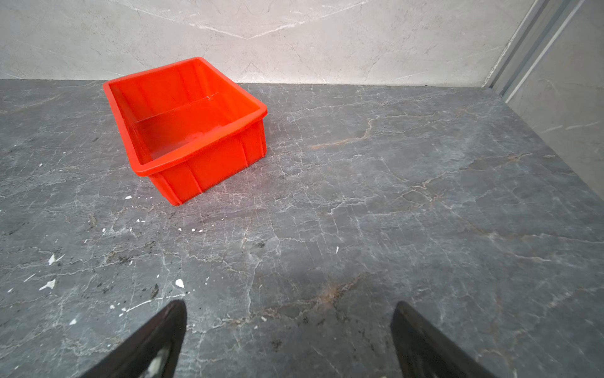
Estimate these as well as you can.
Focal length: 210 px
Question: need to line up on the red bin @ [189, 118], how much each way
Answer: Left: 0.150 m and up: 0.030 m.

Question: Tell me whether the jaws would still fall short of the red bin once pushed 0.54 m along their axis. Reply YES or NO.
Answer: NO.

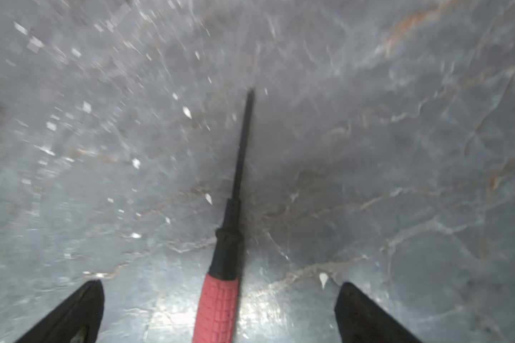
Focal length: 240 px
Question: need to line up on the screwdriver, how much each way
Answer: Left: 0.003 m and down: 0.047 m.

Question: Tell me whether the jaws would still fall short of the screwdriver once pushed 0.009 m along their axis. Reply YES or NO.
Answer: YES.

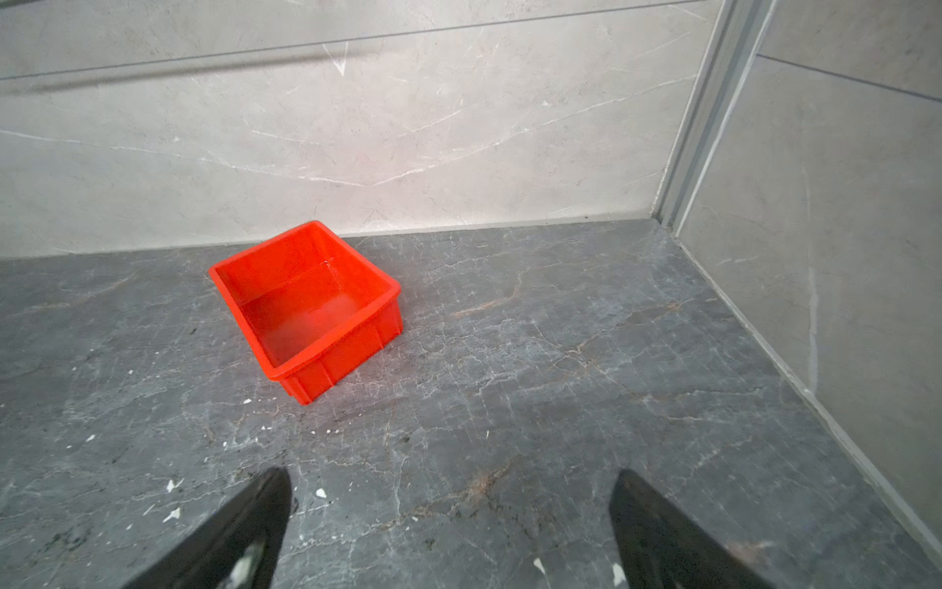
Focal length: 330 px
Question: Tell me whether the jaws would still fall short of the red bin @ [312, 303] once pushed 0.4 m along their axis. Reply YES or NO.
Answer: NO.

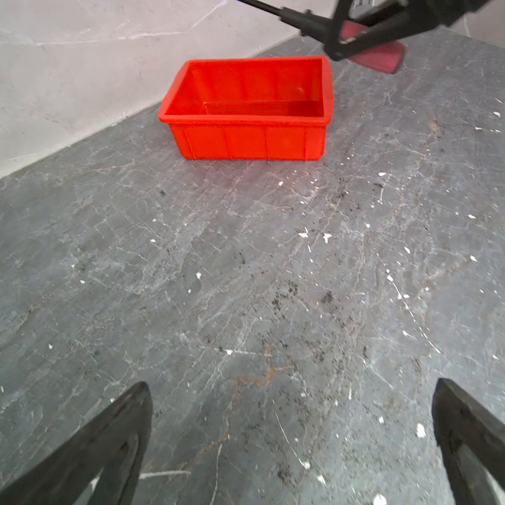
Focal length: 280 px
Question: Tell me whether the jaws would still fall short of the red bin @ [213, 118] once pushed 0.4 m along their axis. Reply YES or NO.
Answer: NO.

